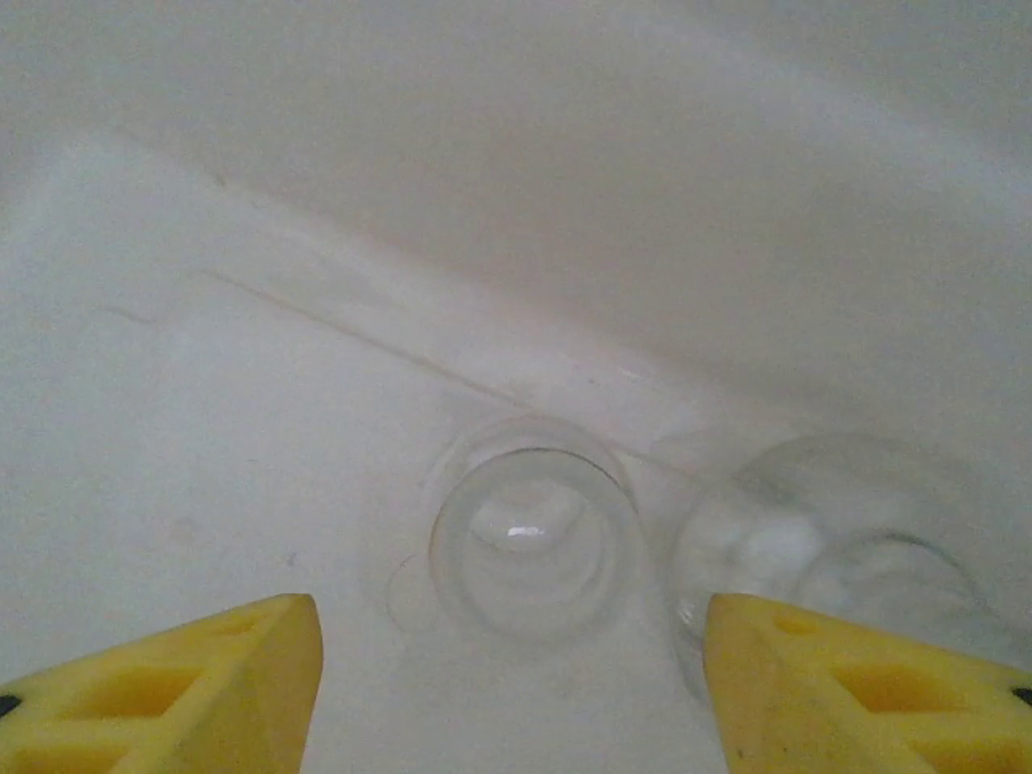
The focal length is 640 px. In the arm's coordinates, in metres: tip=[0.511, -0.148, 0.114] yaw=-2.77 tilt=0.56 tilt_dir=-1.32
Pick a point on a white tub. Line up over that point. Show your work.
White tub: pixel (242, 371)
Where the gripper would land: (487, 546)
Gap right in the image ≈ -0.069 m
Gap up in the image ≈ 0.049 m
Image right, in the arm's axes = (cos(yaw), sin(yaw)) = (cos(-2.77), sin(-2.77)) = (-0.932, -0.363)
Image up, in the arm's axes = (-sin(yaw), cos(yaw)) = (0.363, -0.932)
Move = gap right × image right + gap up × image up = -0.069 × (-0.932, -0.363) + 0.049 × (0.363, -0.932) = (0.082, -0.021) m
Goal = tip + move = (0.511, -0.148) + (0.082, -0.021) = (0.593, -0.169) m
Length of the move = √(0.082² + (-0.021)²) = 0.085 m
Lined up before moving (within 0.02 m)? 0.085 ≥ 0.02, so no
